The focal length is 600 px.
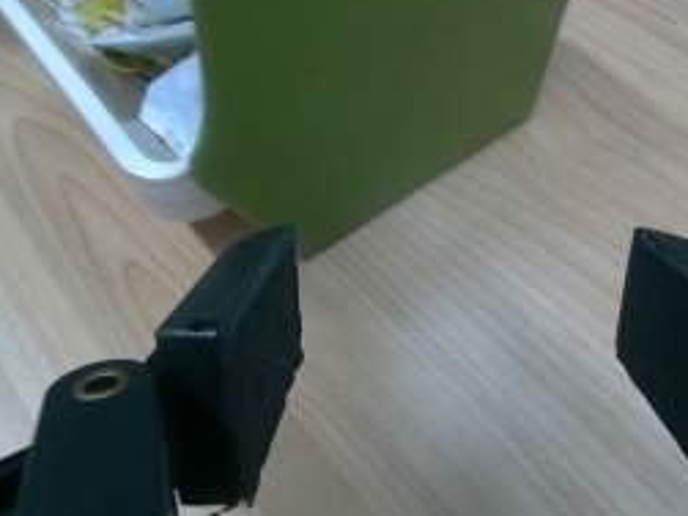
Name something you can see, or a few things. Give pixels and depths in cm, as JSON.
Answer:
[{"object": "lid", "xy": [371, 39], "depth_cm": 15.1}]

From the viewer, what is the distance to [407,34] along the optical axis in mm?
158

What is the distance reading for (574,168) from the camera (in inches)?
9.27

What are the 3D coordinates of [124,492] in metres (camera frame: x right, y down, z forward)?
(-0.019, 0.021, 0.055)

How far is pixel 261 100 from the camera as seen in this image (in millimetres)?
141

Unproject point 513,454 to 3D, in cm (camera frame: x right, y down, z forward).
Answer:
(5.0, 5.8, 17.2)

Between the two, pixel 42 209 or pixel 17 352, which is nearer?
pixel 17 352

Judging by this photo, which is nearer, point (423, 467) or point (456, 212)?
point (423, 467)

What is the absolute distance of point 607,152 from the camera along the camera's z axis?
0.790 ft

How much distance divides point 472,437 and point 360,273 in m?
0.067

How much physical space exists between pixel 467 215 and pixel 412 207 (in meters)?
0.021

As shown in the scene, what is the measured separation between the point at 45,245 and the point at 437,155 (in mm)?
141

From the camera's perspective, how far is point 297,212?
0.184 metres

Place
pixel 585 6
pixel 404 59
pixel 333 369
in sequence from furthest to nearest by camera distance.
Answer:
pixel 585 6 > pixel 333 369 > pixel 404 59

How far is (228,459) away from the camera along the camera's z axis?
0.075 meters

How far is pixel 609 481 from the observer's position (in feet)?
0.550

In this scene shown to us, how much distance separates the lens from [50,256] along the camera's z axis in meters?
0.213

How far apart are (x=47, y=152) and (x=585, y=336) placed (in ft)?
0.693
